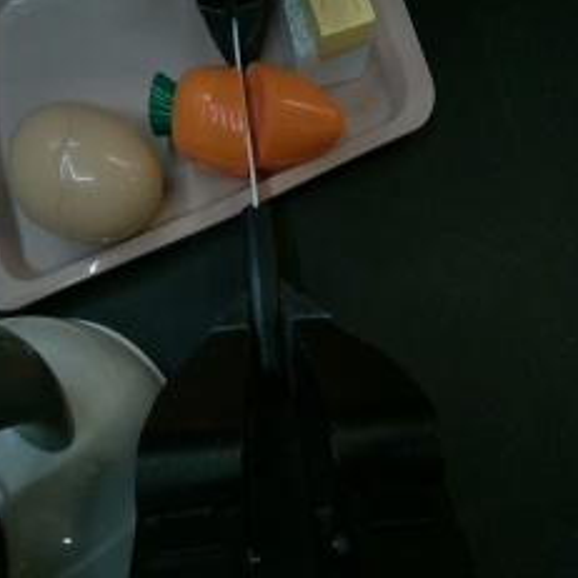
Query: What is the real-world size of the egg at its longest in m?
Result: It's about 0.061m long.
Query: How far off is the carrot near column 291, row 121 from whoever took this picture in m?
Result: The depth is 0.170m.
